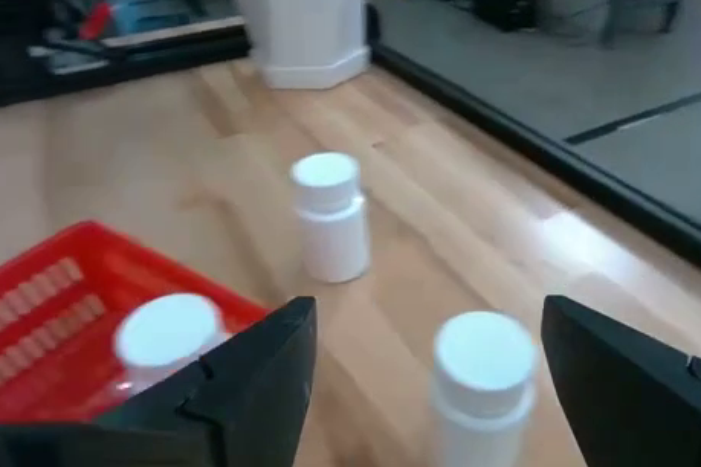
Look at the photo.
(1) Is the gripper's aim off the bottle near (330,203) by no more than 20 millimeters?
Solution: No
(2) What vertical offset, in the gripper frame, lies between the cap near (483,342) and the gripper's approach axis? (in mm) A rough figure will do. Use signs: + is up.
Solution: -42
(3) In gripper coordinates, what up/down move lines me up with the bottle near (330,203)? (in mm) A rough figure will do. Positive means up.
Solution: -21
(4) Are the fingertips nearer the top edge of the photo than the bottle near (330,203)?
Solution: No
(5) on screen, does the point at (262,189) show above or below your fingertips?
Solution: Above
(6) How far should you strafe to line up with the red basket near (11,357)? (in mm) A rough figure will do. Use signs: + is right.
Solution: -202
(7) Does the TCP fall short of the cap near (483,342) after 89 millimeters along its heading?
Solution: No
